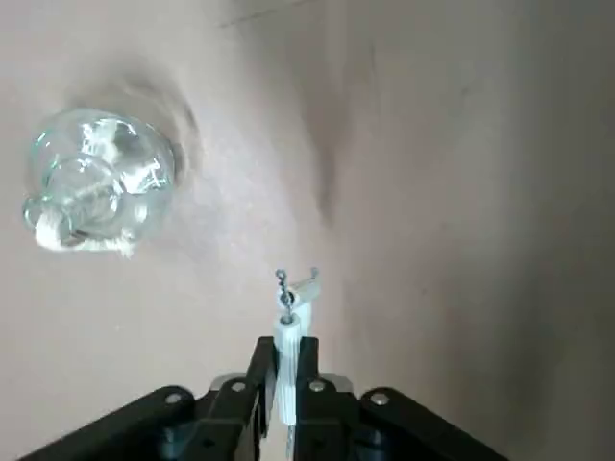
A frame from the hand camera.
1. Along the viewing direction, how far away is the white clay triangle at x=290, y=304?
6.3 in
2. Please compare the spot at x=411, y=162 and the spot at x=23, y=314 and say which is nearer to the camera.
the spot at x=411, y=162
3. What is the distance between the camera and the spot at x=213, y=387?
4.4 in
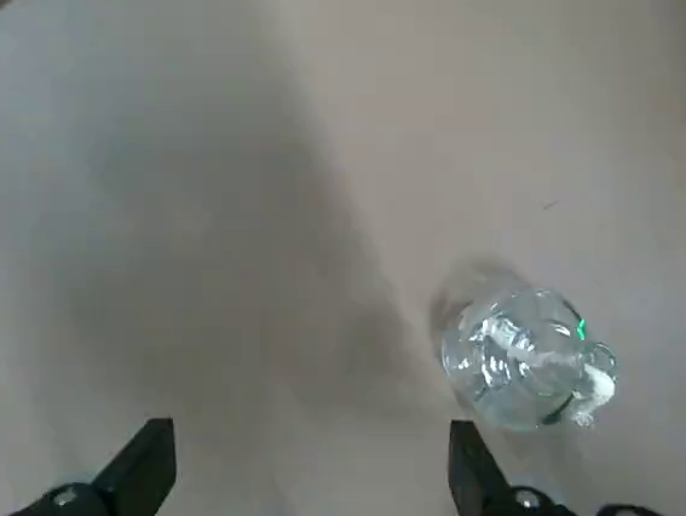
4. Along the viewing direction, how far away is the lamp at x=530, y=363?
9.7 in
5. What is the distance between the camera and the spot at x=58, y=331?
8.9 in
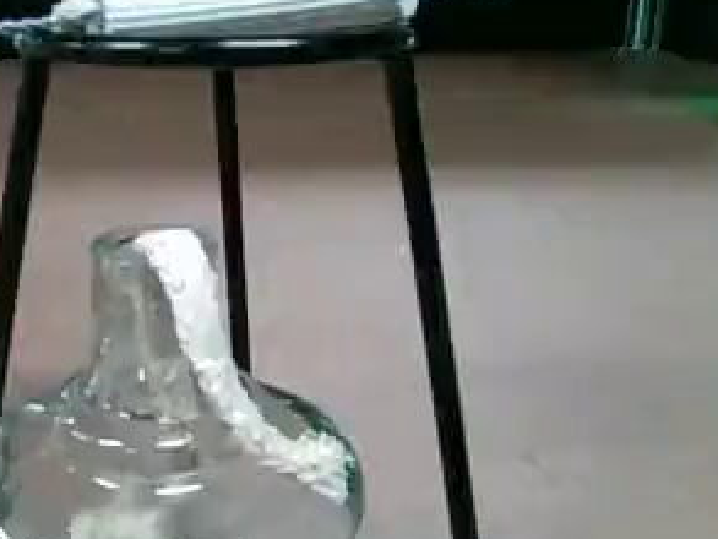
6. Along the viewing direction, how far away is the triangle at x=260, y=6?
6.5 in
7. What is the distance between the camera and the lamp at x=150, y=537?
5.9 in
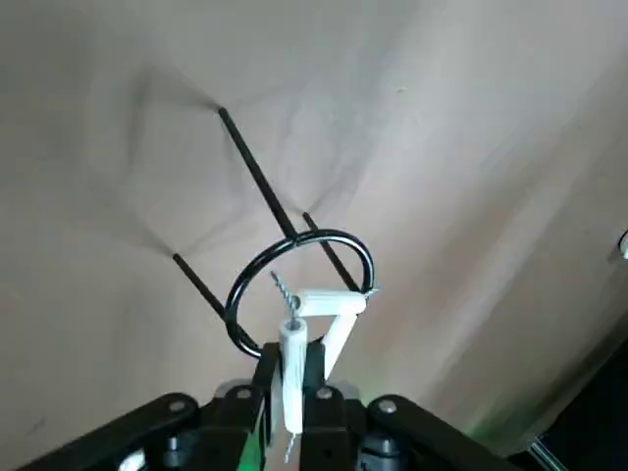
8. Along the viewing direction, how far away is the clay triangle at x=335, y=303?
6.3 in
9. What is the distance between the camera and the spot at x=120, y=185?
9.5 in
